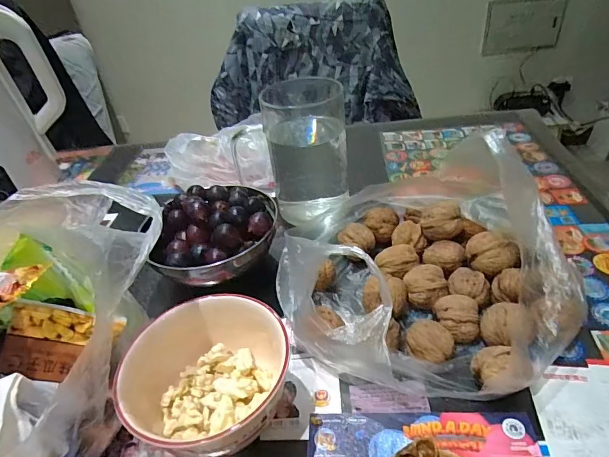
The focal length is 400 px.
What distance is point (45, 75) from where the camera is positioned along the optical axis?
587 millimetres

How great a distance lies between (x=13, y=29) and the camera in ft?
1.780

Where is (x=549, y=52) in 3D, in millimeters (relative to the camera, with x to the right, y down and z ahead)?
(1131, -814, 1849)

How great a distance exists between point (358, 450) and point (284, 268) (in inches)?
5.92

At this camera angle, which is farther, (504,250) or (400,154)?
(400,154)

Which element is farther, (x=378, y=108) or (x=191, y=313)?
(x=378, y=108)

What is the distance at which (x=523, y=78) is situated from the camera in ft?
6.309

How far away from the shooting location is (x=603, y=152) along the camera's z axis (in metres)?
2.012

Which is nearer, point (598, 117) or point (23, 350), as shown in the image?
point (23, 350)

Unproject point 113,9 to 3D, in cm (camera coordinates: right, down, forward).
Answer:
(-79.2, -90.6, 168.8)

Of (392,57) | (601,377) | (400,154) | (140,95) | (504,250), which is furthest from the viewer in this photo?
(140,95)

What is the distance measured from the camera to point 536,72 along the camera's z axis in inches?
74.64

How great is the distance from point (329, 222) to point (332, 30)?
866mm

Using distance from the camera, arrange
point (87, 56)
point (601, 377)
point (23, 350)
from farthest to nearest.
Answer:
point (87, 56) → point (601, 377) → point (23, 350)

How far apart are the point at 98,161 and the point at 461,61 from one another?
185.2 centimetres

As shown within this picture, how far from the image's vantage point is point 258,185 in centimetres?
50.3

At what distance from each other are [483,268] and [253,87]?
92.2 cm

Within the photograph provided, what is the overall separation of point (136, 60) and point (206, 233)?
69.67 inches

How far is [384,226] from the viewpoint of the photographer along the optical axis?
0.428 meters

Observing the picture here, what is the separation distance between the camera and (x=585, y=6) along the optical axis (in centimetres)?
179.2

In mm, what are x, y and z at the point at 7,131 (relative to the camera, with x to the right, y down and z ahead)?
(-417, -136, 575)

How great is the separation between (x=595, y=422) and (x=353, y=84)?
3.324 feet

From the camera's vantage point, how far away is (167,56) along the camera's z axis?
6.173 feet
